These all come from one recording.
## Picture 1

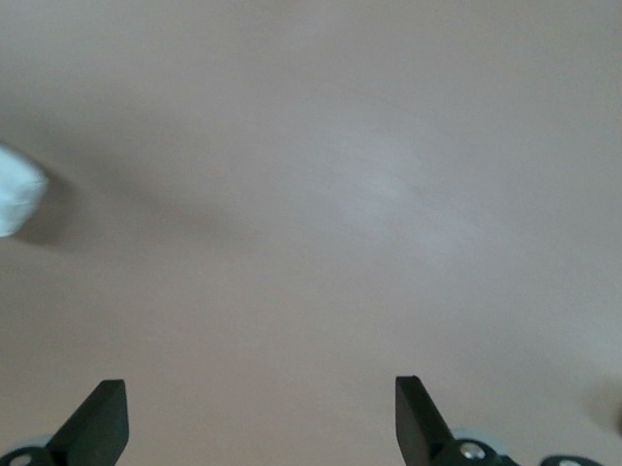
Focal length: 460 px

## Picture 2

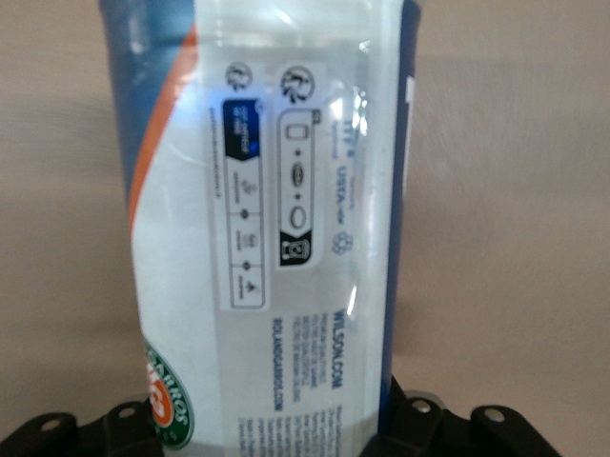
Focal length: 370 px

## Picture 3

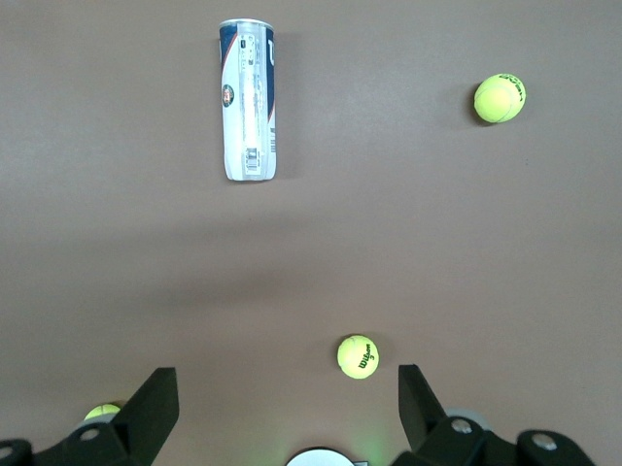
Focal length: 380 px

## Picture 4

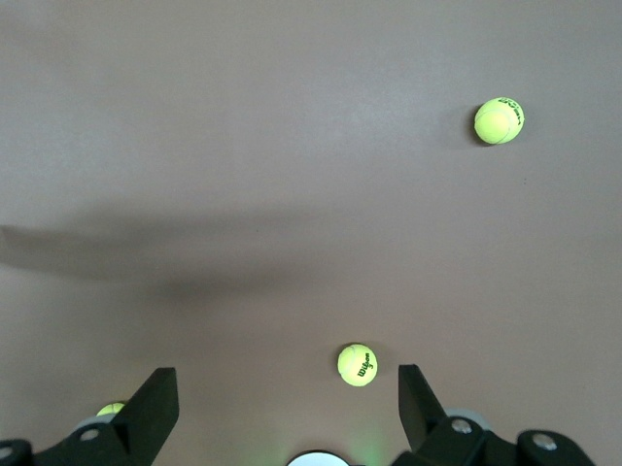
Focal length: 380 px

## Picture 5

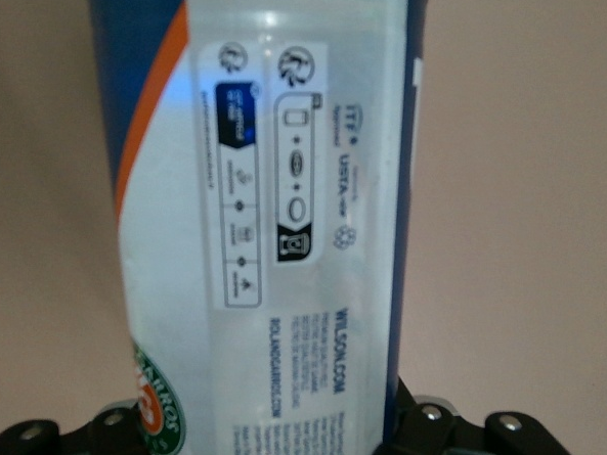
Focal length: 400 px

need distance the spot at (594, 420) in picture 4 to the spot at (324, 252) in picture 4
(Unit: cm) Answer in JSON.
{"result_cm": 59.9}
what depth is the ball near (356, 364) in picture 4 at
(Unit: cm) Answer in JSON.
{"result_cm": 63.1}
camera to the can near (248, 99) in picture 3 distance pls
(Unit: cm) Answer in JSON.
{"result_cm": 50.6}
